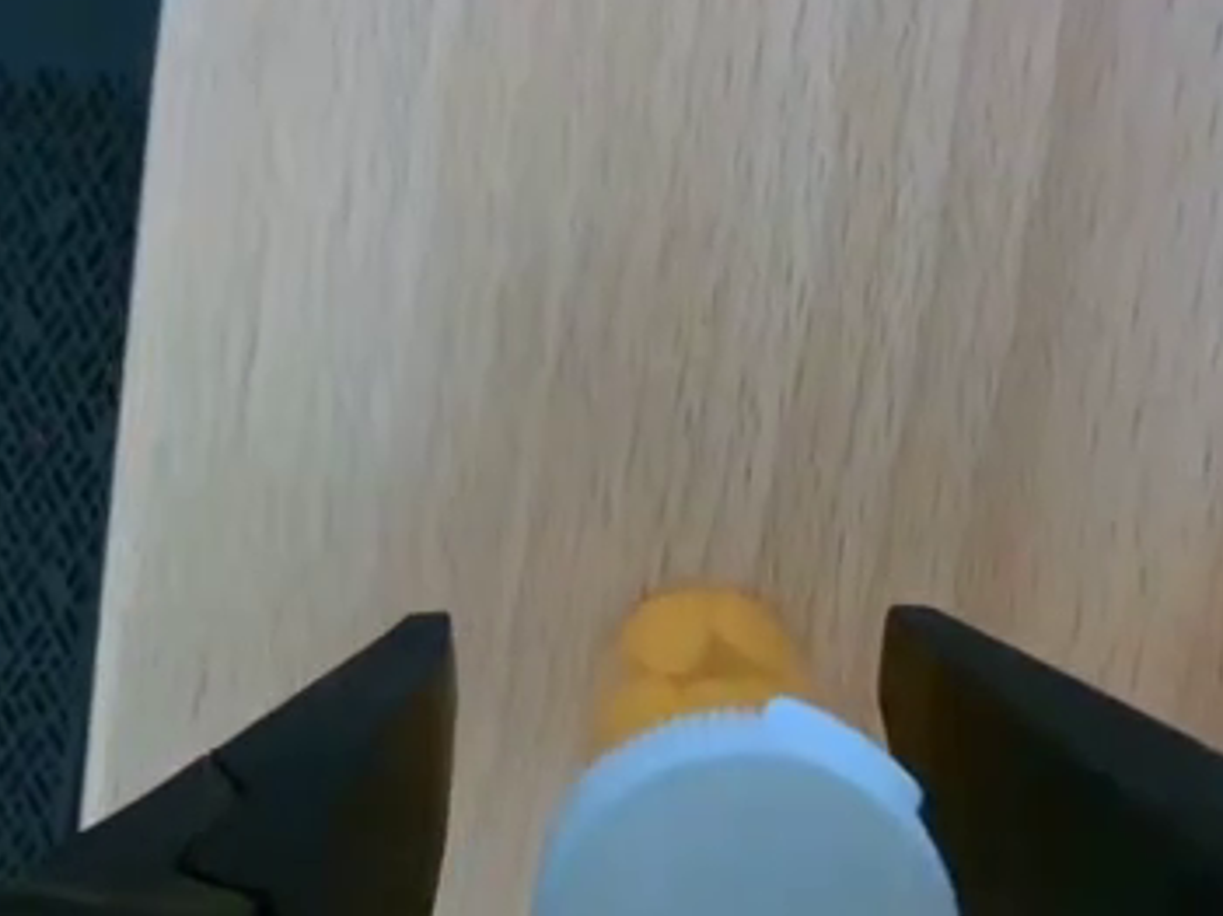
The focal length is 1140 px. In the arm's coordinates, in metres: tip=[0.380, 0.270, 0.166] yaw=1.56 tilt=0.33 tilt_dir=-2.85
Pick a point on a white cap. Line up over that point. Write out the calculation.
White cap: pixel (742, 879)
Where the gripper would land: (668, 662)
Error right in the picture ≈ 0.006 m
Error up in the picture ≈ -0.006 m
Picture right, in the arm's axes = (cos(yaw), sin(yaw)) = (cos(1.56), sin(1.56)) = (0.011, 1.000)
Picture up, in the arm's axes = (-sin(yaw), cos(yaw)) = (-1.000, 0.011)
Move = error right * picture right + error up * picture up = 0.006 * (0.011, 1.000) + (-0.006) * (-1.000, 0.011) = (0.006, 0.006) m
Target = tip + move = (0.380, 0.270) + (0.006, 0.006) = (0.386, 0.276) m
Distance to move = sqrt(0.006^2 + 0.006^2) = 0.008 m
Lined up to begin with (within 0.02 m)? 0.008 < 0.02, so yes
